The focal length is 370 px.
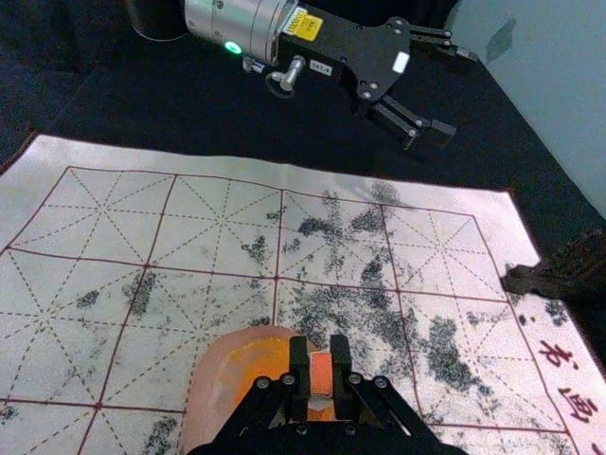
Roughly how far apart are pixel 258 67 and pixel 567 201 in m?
0.366

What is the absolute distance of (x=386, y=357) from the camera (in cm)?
26.1

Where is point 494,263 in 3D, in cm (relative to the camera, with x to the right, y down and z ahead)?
(17.5, 3.3, 33.5)

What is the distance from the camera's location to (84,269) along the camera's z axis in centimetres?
26.9

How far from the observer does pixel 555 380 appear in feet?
0.876

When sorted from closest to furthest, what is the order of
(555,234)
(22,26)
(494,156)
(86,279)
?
1. (86,279)
2. (555,234)
3. (494,156)
4. (22,26)

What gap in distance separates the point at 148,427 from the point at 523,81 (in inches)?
25.06

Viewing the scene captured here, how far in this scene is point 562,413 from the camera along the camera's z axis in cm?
25.1

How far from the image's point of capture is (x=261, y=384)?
13.8 cm

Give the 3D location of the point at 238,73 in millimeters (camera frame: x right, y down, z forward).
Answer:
(-83, -204, 491)

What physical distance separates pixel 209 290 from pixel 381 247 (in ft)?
0.492

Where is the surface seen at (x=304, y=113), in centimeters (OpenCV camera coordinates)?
(0.5, -13.9, 45.2)

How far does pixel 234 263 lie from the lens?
293 millimetres

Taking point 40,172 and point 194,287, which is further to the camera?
point 40,172

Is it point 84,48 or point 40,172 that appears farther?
point 84,48

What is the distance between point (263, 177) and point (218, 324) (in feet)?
0.518

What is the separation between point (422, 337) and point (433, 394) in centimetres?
4.1

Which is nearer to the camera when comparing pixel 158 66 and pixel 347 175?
pixel 347 175

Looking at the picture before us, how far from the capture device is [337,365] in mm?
152

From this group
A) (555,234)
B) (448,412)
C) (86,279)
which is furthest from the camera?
(555,234)

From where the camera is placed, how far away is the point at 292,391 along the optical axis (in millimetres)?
141

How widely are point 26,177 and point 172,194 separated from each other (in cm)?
12.5

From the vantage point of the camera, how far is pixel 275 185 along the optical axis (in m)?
0.358
